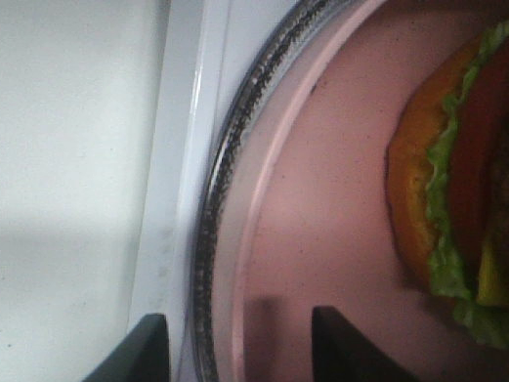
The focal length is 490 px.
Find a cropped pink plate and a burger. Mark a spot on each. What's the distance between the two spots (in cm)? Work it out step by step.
Cropped pink plate: pixel (306, 241), depth ≈ 16.5 cm
Burger: pixel (466, 190), depth ≈ 14.8 cm
Offset across the image ≈ 4.8 cm
Depth offset = 16.5 - 14.8 = 1.7 cm
Straight-line distance = √(offset across the image² + depth offset²) = √(4.8² + 1.7²) = 5.1 cm
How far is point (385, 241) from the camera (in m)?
0.18
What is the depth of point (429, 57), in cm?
17.8
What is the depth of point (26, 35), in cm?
16.9
